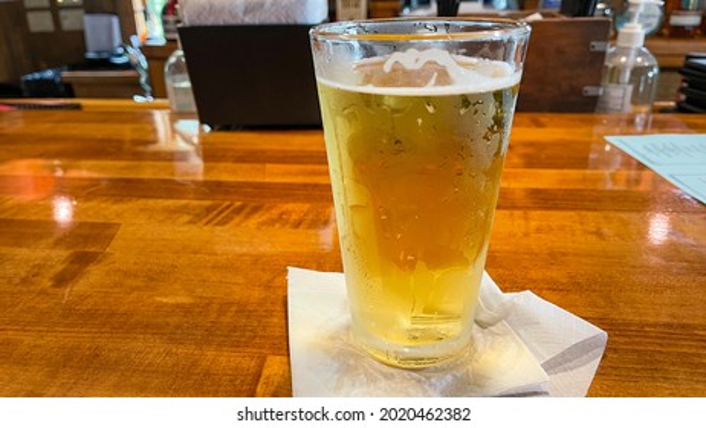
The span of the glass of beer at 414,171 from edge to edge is 7.3 centimetres.
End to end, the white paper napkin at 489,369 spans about 14.6 centimetres.
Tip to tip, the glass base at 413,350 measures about 5.3 centimetres.
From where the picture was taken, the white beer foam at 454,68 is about 29.1 centimetres away.
